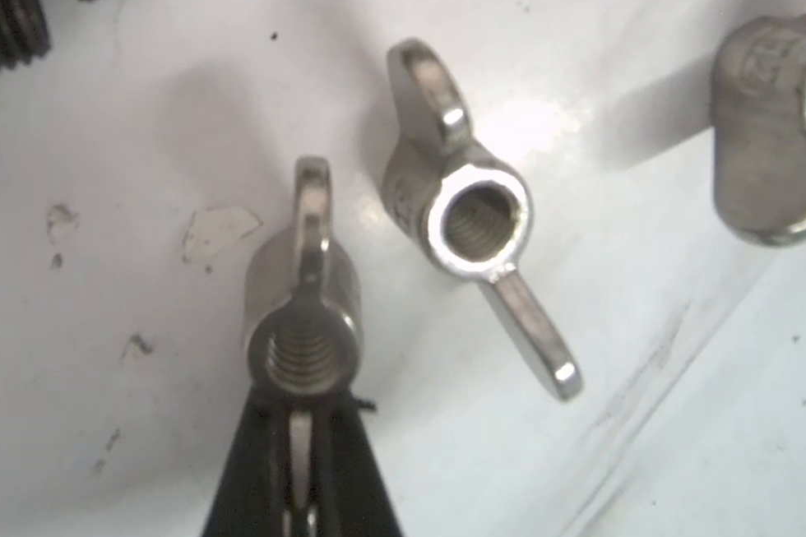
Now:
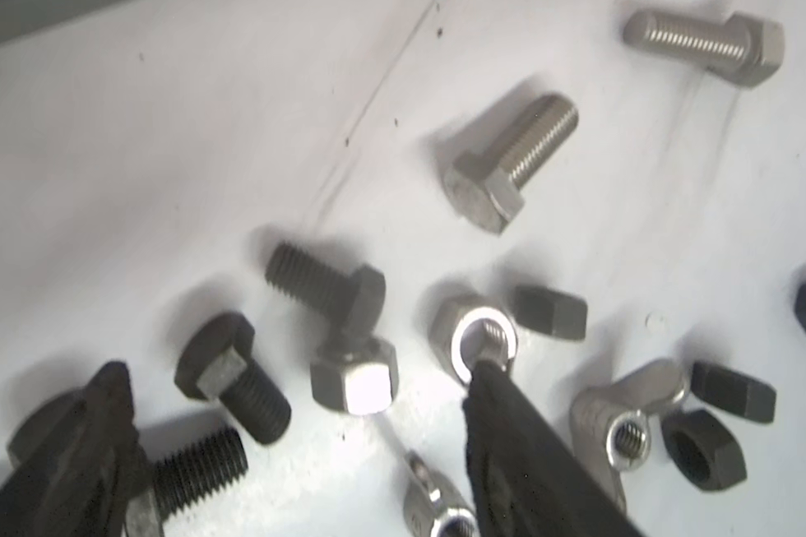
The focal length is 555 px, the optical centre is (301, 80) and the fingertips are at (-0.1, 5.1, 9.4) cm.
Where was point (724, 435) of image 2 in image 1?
out of view
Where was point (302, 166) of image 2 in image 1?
out of view
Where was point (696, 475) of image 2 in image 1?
out of view
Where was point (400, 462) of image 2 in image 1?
[375, 86]
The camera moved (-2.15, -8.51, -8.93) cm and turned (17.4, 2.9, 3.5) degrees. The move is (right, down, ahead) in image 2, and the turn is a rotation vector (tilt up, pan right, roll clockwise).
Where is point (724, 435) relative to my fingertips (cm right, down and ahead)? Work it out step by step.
In image 1: out of view, so can't triangulate
Depth by eye ~ 18.3 cm
Right of the camera ~ 14.0 cm
Down from the camera ~ 11.0 cm
From the fingertips = (right, down, depth) - fingertips = (14.0, 11.0, 18.3) - (-0.1, 5.1, 9.4) = (14.1, 5.9, 8.9) cm
Would the fingertips close on that exact spot? no
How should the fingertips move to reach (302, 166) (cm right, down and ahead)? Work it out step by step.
In image 1: out of view, so can't triangulate
Depth by eye ~ 18.0 cm
Right of the camera ~ 0.0 cm
Down from the camera ~ 2.6 cm
From the fingertips = (right, down, depth) - fingertips = (0.0, 2.6, 18.0) - (-0.1, 5.1, 9.4) = (0.1, -2.5, 8.6) cm
Would the fingertips close on that exact spot? no
